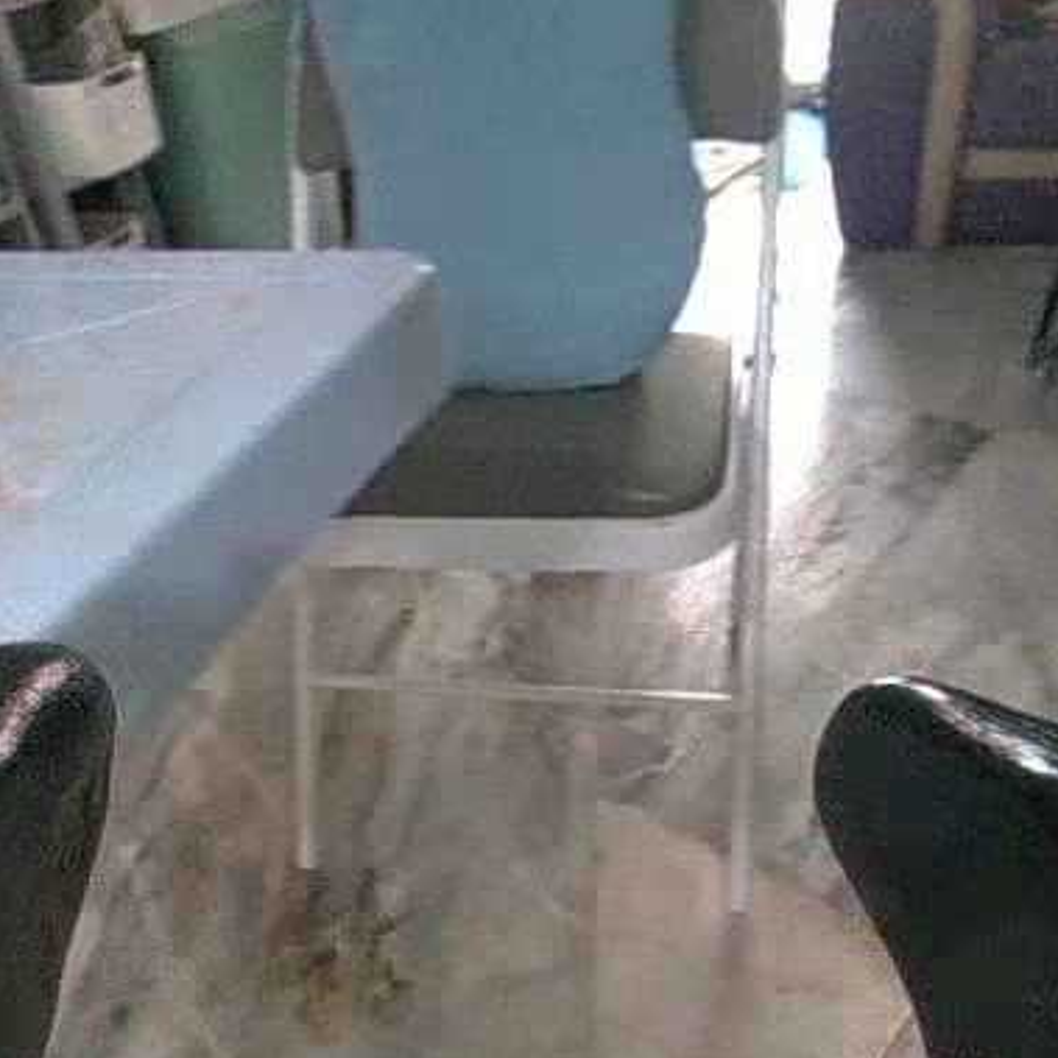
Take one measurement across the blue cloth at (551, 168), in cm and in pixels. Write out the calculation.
Actual size ≈ 26.7 cm
Edge pixels: (356, 192), (688, 152)
Size in the image = √((688 - 356)² + (192 - 152)²) = 334 px
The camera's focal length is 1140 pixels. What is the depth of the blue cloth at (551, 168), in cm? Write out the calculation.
Depth = focal length × actual size / size in the image = 1140 × 26.7 / 334 = 91.1 cm
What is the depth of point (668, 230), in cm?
90.1
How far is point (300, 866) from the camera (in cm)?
113.6
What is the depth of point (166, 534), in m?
0.25
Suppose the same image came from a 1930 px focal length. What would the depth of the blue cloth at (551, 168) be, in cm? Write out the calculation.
Depth = focal length × actual size / size in the image = 1930 × 26.7 / 334 = 154.3 cm
